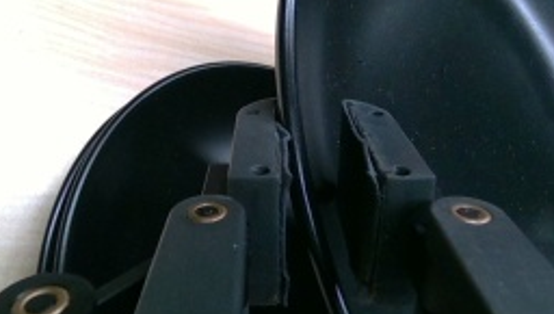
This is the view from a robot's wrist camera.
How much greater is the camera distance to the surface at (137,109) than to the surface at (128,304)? 0.120 m.
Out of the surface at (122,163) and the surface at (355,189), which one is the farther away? The surface at (122,163).
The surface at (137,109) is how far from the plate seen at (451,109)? 0.126 m.
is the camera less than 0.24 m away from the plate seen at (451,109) Yes.
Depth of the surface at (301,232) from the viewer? 0.092 m.
